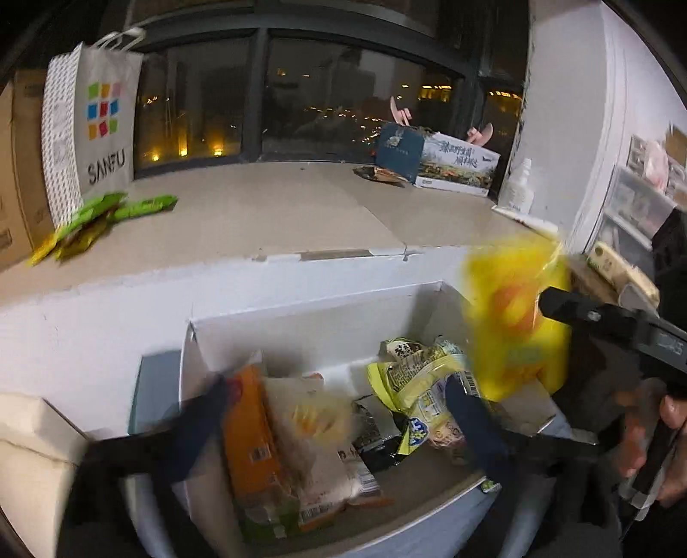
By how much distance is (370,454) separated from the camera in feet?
0.66

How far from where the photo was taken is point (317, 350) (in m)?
0.29

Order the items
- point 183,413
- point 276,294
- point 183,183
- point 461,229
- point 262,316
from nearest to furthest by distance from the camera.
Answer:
point 183,413 → point 262,316 → point 276,294 → point 461,229 → point 183,183

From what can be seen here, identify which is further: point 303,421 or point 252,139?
point 252,139

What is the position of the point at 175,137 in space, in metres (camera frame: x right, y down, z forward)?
(-0.472, -0.463, 0.548)

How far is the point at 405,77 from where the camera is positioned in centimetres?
61.9

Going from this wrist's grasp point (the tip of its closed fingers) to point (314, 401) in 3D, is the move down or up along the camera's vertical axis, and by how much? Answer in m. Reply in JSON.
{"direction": "down", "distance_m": 0.056}

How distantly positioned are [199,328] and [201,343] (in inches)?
0.75

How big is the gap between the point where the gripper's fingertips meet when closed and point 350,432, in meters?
0.10

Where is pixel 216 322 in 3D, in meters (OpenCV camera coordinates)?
(-0.110, 0.023, 0.219)

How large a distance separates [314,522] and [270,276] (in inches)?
9.84

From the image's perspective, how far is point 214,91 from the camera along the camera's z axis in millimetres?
502

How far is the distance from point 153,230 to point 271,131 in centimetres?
51.9

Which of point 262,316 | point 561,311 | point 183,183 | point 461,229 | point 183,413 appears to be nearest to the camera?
point 183,413

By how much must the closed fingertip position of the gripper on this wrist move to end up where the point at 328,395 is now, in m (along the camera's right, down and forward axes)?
(-0.009, 0.054, 0.097)

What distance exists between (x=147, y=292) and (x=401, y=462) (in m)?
0.34

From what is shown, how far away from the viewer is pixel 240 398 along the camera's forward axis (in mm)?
223

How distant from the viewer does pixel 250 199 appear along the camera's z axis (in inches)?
16.45

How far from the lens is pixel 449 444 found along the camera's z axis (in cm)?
19.7

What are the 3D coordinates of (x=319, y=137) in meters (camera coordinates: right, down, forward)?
(-0.058, -0.489, 0.698)

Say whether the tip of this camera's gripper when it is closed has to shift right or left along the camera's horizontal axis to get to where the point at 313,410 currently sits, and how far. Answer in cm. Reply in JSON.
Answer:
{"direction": "left", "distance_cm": 2.1}

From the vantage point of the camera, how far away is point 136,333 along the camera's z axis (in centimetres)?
27.0

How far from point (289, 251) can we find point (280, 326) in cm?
9.3

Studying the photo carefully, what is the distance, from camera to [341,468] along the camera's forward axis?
0.17m

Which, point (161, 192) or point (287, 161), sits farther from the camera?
point (287, 161)

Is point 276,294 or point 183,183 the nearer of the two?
point 276,294

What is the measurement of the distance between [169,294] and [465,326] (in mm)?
340
